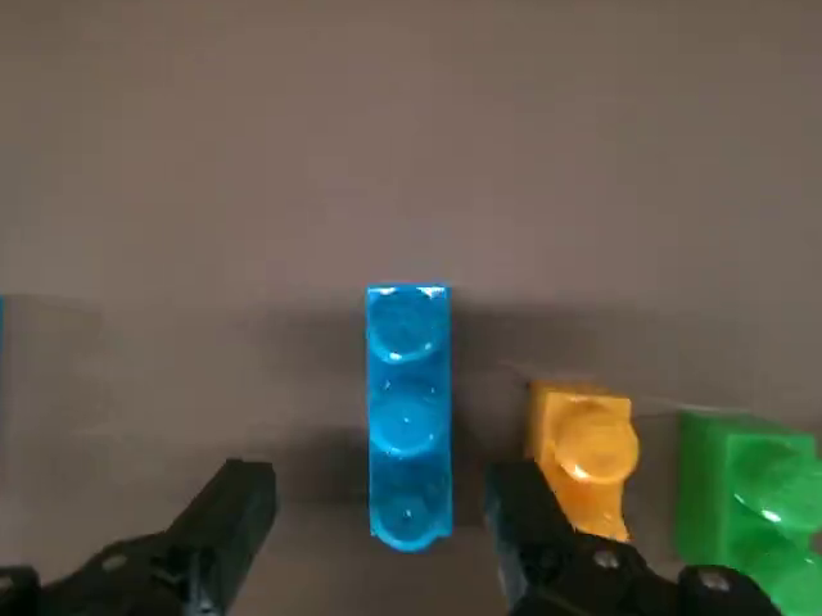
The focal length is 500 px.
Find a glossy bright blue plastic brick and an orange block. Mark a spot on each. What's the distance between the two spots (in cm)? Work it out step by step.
Glossy bright blue plastic brick: pixel (406, 315), depth ~ 16.8 cm
Orange block: pixel (583, 443), depth ~ 16.6 cm
Difference in the image plane ~ 7.3 cm
Depth difference = 16.8 - 16.6 = 0.2 cm
Straight-line distance = sqrt(difference in the image plane**2 + depth difference**2) = sqrt(7.3**2 + 0.2**2) = 7.3 cm
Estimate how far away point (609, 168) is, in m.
0.215
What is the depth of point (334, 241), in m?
0.222
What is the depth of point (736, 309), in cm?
21.3
